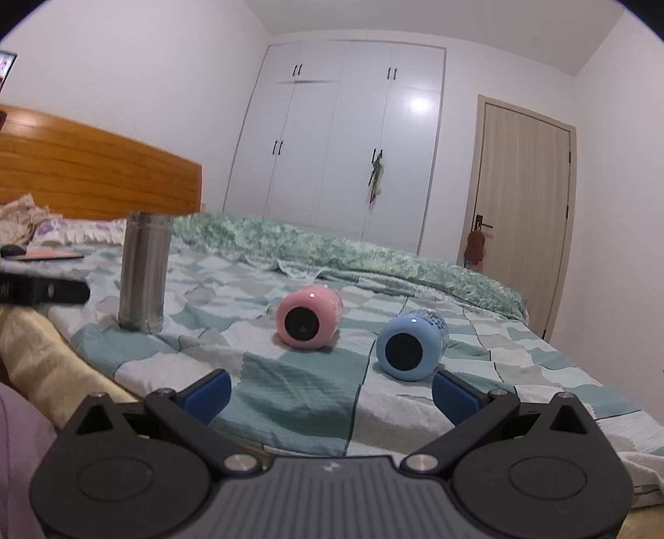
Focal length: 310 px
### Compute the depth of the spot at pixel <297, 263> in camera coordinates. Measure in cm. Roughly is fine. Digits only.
116

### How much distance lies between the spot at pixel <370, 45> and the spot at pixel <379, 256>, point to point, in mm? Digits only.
2344

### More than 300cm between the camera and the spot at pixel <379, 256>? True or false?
false

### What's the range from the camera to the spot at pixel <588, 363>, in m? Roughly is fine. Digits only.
1.46

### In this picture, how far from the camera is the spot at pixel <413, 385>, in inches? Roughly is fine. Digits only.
13

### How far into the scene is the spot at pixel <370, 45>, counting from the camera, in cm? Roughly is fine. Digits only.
209

